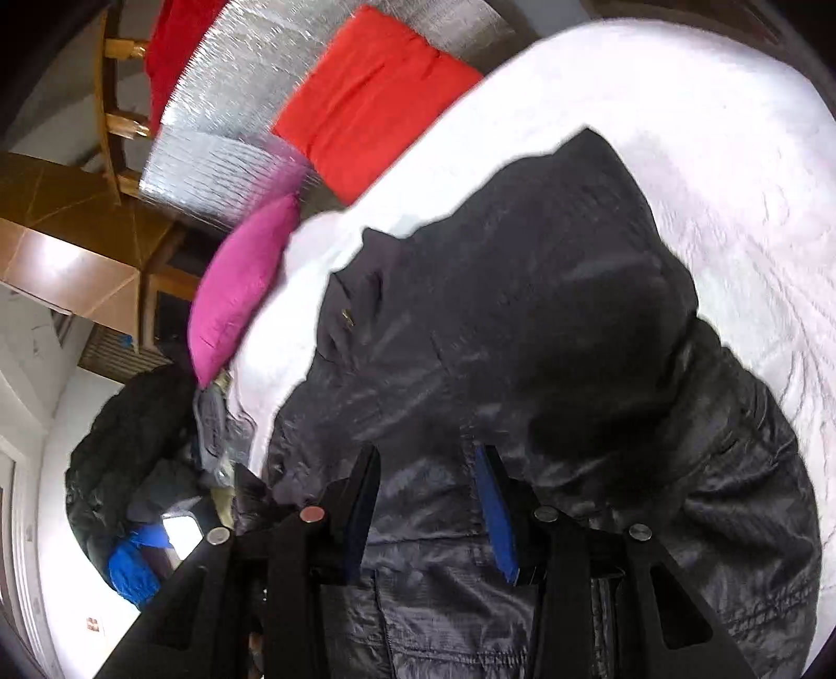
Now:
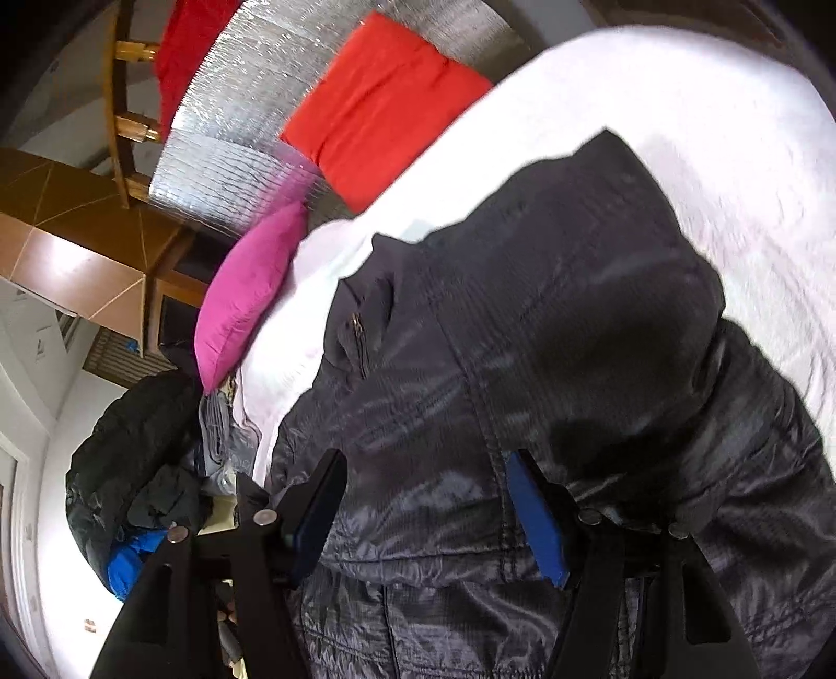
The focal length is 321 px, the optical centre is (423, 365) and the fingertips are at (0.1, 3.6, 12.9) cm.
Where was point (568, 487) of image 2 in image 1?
[537, 478]
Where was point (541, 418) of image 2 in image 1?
[511, 410]
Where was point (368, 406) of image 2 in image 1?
[356, 398]
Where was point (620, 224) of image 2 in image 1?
[593, 225]
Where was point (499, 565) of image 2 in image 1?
[468, 551]
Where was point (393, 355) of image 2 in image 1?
[380, 348]
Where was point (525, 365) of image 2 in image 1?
[499, 360]
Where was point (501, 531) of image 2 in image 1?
[470, 517]
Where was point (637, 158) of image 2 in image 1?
[617, 157]
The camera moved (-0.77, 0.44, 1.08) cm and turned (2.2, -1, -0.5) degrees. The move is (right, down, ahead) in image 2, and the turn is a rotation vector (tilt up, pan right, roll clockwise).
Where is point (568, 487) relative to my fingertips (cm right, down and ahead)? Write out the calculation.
Same point in image 1: (537, 478)
Lens distortion: too large to triangulate
Estimated depth ≈ 11.9 cm
Right of the camera ≈ 6.2 cm
Down from the camera ≈ 5.2 cm
From the fingertips = (right, down, depth) - fingertips = (6.2, 5.2, 11.9) - (0.1, 3.6, 12.9) = (6.1, 1.6, -1.0) cm
If I closed now, would that point be between the fingertips? no
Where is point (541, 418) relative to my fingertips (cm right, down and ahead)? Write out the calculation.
Same point in image 1: (511, 410)
Lens distortion: too large to triangulate
Estimated depth ≈ 14.1 cm
Right of the camera ≈ 5.5 cm
Down from the camera ≈ 2.5 cm
From the fingertips = (right, down, depth) - fingertips = (5.5, 2.5, 14.1) - (0.1, 3.6, 12.9) = (5.4, -1.1, 1.2) cm
If I closed now, would that point be between the fingertips? no
